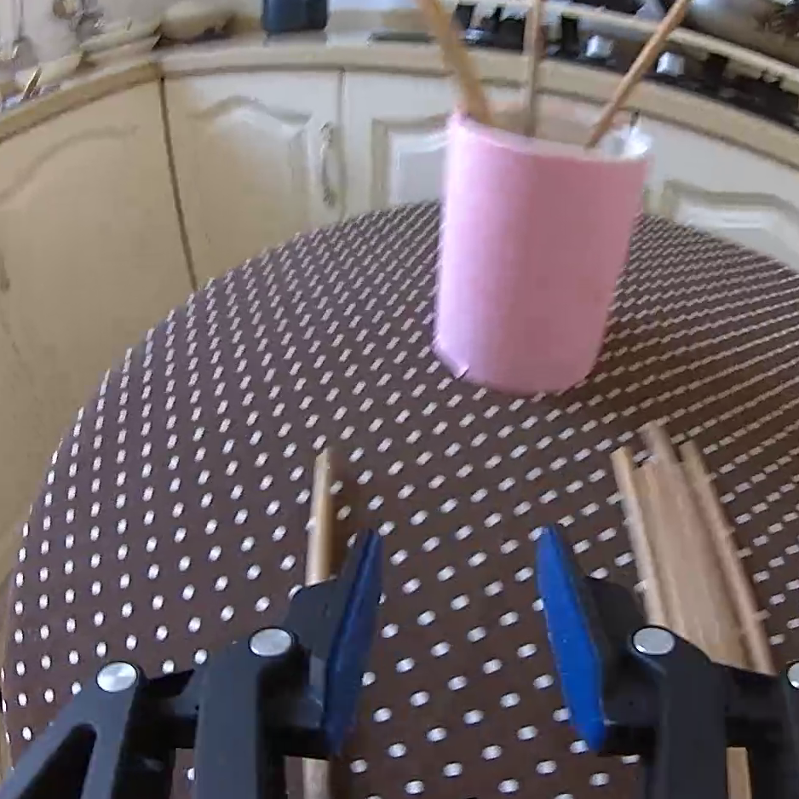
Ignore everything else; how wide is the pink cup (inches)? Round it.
3 inches
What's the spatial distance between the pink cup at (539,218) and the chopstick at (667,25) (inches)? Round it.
5 inches
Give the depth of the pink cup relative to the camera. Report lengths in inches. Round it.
7 inches
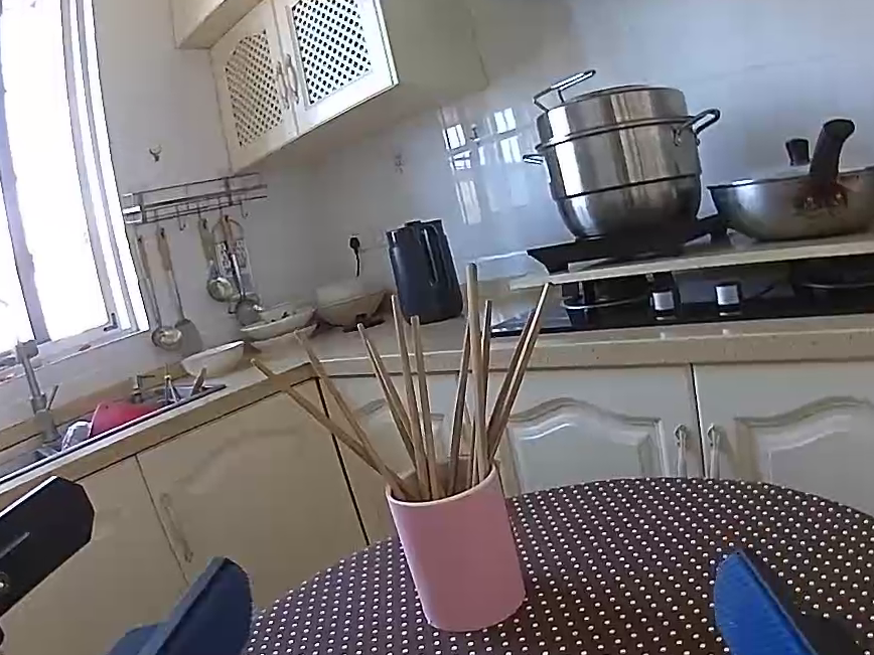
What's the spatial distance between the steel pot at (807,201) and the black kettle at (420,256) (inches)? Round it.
34 inches
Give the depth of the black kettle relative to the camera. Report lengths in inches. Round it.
54 inches
